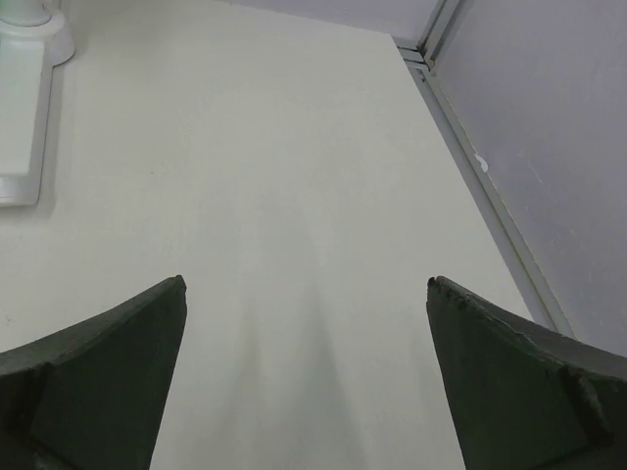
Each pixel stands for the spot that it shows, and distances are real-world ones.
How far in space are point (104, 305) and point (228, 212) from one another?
3.92 inches

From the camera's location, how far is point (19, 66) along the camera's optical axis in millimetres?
296

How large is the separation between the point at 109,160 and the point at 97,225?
5.8cm

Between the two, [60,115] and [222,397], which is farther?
[60,115]

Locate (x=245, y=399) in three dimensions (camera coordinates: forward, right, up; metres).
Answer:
(0.216, -0.035, -0.085)

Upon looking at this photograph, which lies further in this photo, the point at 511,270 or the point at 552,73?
the point at 552,73

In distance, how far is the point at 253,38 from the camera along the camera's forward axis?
1.473 ft

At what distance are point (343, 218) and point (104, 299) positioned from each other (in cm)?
16.8

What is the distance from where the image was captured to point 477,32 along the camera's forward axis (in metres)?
0.500

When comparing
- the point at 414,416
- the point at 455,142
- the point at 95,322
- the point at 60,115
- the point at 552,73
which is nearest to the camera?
the point at 95,322

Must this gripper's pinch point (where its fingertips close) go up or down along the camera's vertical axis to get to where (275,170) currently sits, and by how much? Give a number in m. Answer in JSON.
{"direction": "up", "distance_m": 0.067}

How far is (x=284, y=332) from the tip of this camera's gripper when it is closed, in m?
0.105

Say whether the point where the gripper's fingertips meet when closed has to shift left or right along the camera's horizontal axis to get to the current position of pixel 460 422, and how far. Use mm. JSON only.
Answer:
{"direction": "right", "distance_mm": 44}

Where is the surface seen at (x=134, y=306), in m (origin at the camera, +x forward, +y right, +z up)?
(0.110, -0.047, -0.019)

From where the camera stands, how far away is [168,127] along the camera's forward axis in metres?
0.327

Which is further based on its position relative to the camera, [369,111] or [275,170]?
[369,111]

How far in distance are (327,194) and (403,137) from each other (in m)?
0.124

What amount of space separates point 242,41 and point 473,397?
1.400ft

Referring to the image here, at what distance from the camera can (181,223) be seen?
0.274m

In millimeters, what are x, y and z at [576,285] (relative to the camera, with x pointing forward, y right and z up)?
(362, 225, -43)

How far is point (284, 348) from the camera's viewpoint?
0.240 m

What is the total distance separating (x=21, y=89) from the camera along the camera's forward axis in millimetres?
282

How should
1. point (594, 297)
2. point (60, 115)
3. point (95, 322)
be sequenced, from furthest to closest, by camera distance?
point (594, 297) → point (60, 115) → point (95, 322)

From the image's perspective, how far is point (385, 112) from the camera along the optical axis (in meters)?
0.426

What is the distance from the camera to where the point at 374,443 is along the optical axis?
220mm

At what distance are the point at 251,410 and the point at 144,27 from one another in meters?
0.374

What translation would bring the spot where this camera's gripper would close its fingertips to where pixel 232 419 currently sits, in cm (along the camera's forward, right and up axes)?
(5.9, -3.7, -7.4)
